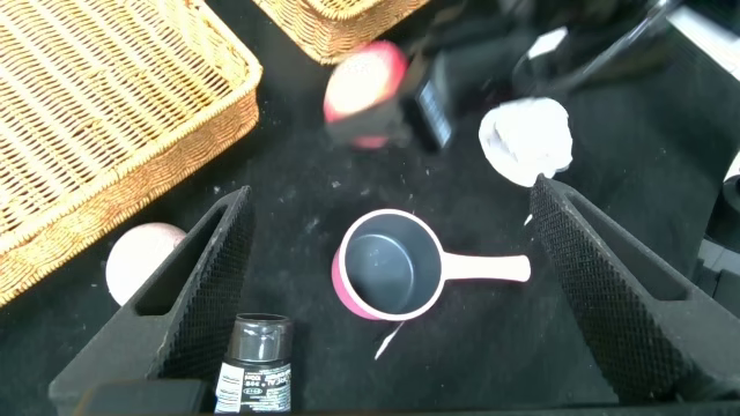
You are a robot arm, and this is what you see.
I need to know if the pink pan at column 387, row 265 is closer than 60 cm to the camera. Yes or no? Yes.
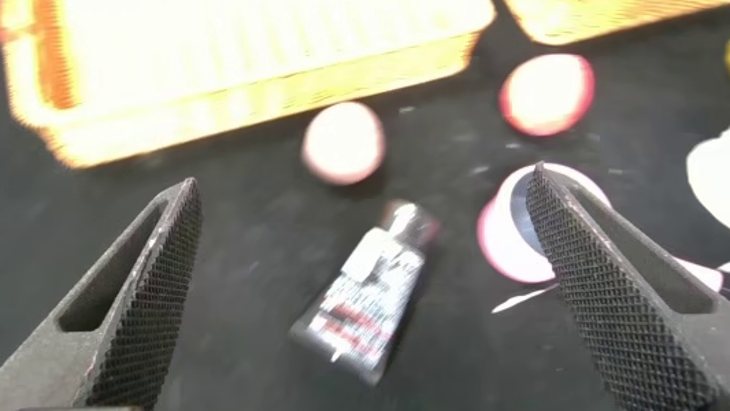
I need to know if the spot at pixel column 391, row 229 is closer than 10 cm to the camera. Yes or no? No.
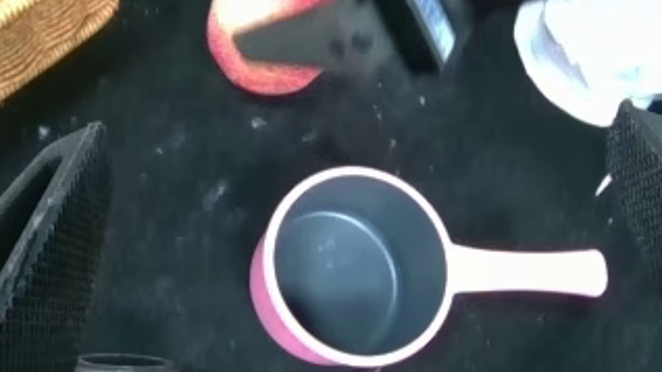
I need to know if the pink pan at column 350, row 262 is closer than 67 cm to the camera. Yes or no? Yes.
